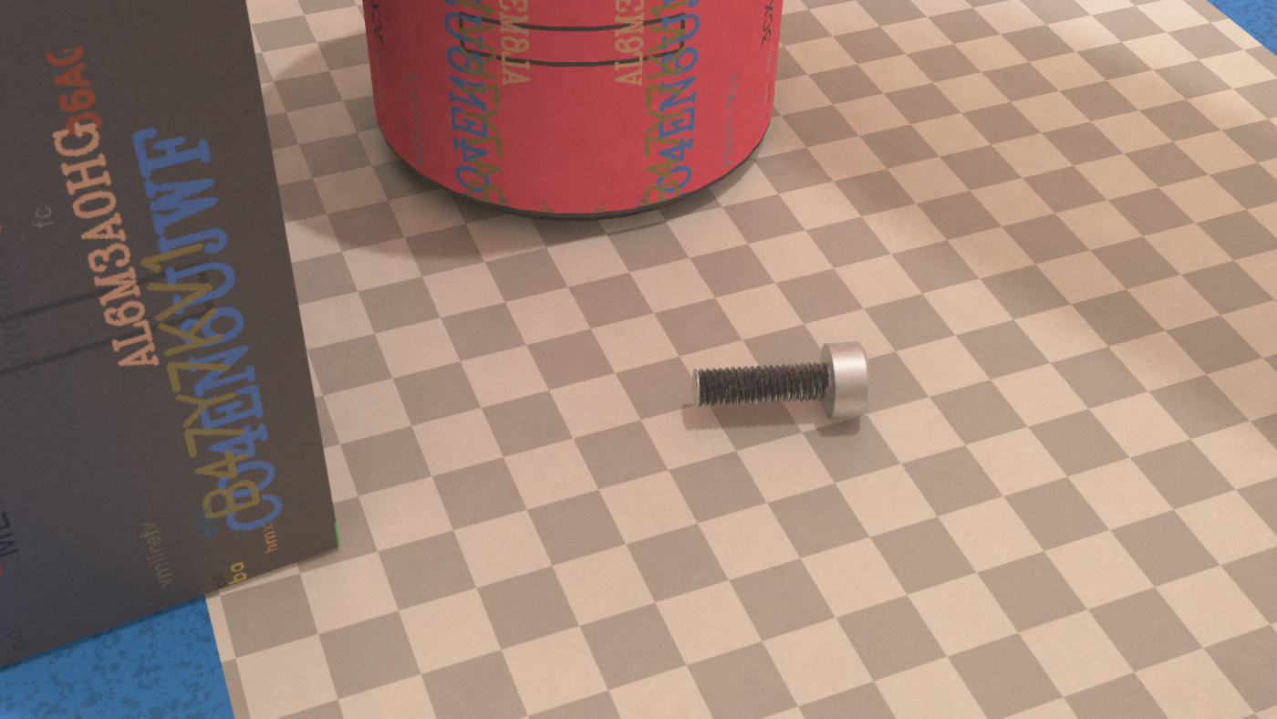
(1) From the camera, how far is the bolt near (795, 382)? Reply in plain English.
Solution: Roughly 0.231 m from the viewpoint.
(2) Can you tell how far the surface at (534, 1) is from the camera? Reply in plain English.
Solution: 0.236 m, roughly.
(3) Depth ordering question: the surface at (74, 450) in front of the surface at (832, 370) relative to the camera?
Solution: yes
